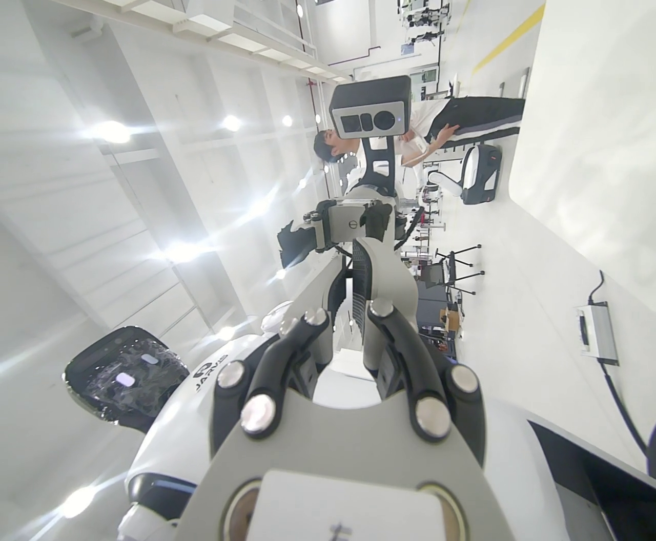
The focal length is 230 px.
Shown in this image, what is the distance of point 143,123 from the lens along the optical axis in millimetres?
3079

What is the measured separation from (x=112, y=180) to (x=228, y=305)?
2.707 m

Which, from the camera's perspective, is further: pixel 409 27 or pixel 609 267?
pixel 409 27

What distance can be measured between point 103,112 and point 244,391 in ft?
14.181

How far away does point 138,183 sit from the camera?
317.6 centimetres

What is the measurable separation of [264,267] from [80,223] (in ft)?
10.274

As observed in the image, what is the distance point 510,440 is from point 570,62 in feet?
1.857

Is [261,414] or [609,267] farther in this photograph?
[609,267]

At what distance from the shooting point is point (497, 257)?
8.451ft

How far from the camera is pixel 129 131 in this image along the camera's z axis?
2.964m

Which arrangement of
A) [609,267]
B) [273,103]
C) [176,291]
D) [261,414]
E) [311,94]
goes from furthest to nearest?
[311,94] → [273,103] → [176,291] → [609,267] → [261,414]

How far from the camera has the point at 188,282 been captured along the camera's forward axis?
3799 mm

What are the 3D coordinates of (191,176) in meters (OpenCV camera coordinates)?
(-2.438, -1.198, 3.567)

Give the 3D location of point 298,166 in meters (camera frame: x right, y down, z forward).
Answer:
(-1.370, -2.405, 6.350)

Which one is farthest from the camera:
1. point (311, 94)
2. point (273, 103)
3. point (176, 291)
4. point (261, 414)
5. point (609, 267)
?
point (311, 94)

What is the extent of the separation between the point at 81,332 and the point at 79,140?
216.9 cm

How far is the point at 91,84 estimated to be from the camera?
268.2 centimetres

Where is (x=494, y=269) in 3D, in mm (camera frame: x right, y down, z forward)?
(1720, 196, 2670)

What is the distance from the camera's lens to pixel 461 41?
173.02 inches

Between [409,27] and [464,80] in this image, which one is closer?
[464,80]

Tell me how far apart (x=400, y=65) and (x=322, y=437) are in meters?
8.179

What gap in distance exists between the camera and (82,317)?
269.4cm

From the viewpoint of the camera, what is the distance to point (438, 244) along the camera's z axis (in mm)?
5839
